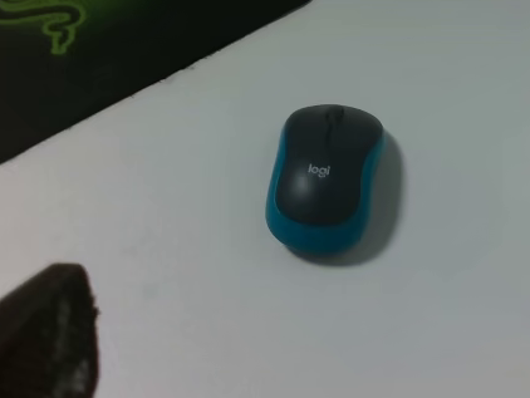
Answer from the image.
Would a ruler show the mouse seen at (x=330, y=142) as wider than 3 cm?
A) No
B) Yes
B
